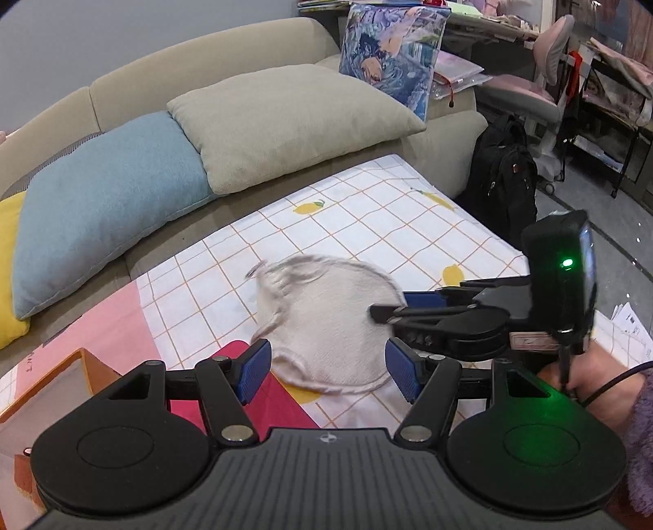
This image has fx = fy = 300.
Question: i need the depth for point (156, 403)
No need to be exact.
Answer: 7 cm

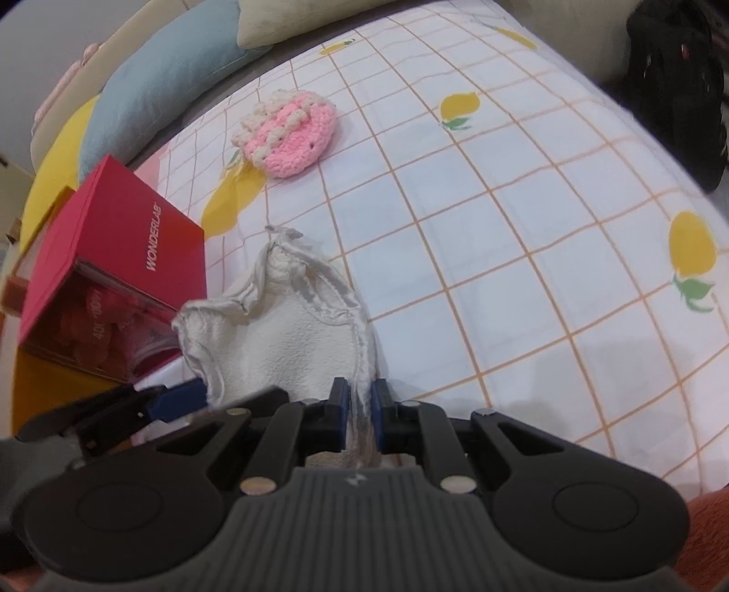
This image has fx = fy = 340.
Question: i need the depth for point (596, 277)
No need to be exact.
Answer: 15 cm

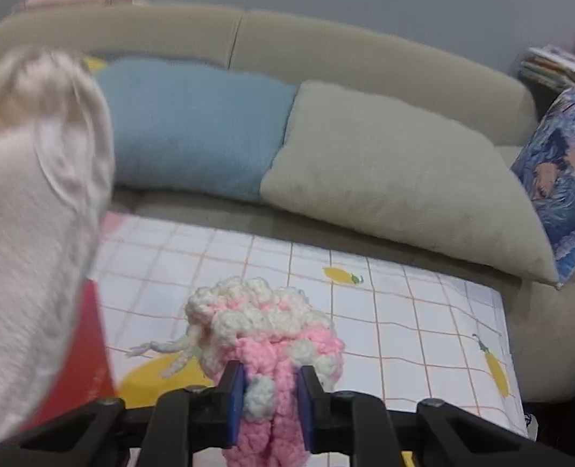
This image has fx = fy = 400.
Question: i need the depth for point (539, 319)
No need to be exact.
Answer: 58 cm

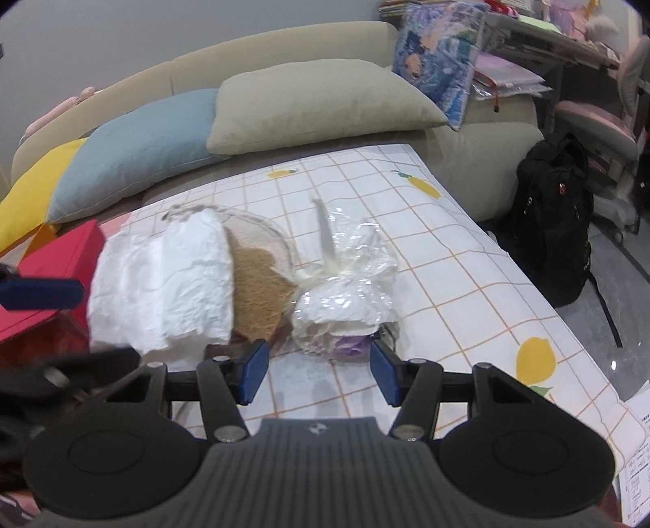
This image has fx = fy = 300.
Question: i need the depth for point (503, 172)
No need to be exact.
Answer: 63 cm

